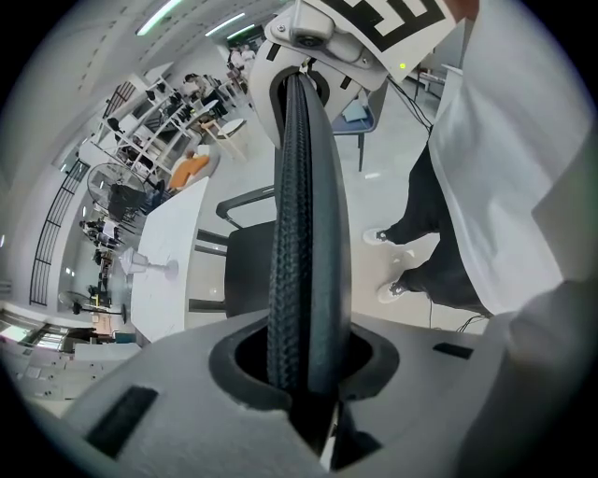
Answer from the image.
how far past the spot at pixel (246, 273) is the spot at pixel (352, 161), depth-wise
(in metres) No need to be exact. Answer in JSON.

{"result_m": 0.55}

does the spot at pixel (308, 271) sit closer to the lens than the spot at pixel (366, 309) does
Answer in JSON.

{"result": true}

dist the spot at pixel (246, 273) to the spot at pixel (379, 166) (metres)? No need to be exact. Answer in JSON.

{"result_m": 1.39}

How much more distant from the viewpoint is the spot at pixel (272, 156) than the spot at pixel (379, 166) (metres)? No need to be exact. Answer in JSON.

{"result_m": 0.47}

